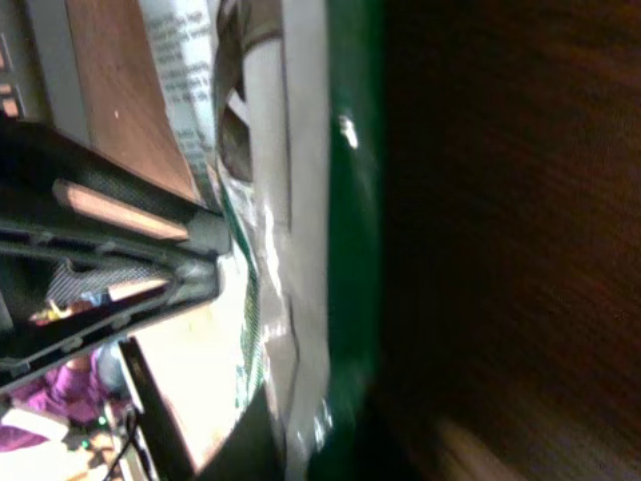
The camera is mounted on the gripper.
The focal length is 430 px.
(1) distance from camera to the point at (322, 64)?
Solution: ~6.2 centimeters
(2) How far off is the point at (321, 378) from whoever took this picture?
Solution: ~7.6 centimeters
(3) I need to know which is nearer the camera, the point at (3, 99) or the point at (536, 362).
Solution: the point at (536, 362)
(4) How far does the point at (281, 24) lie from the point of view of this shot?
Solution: ~6.1 centimeters
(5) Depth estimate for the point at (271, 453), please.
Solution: ~6.4 centimeters
